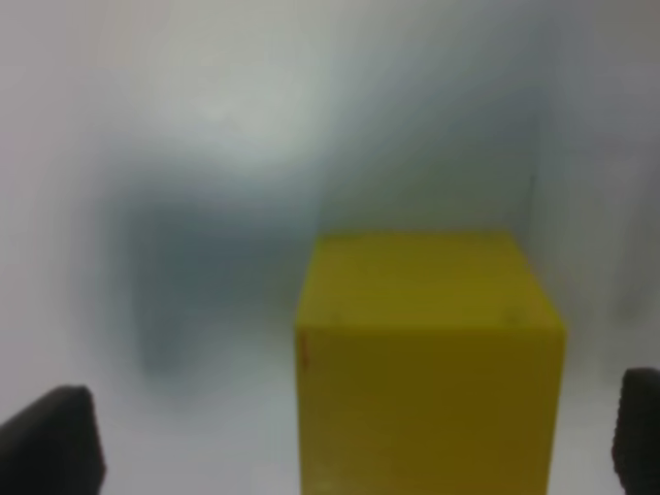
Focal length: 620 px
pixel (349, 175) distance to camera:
12.7cm.
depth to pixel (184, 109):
12.5cm.
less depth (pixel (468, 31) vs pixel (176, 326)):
Pixel (468, 31).
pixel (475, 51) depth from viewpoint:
11.4cm.
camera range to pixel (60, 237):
13.7cm.
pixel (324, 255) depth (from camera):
12.8cm.
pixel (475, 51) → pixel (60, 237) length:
9.5cm.
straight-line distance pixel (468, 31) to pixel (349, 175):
3.5cm.
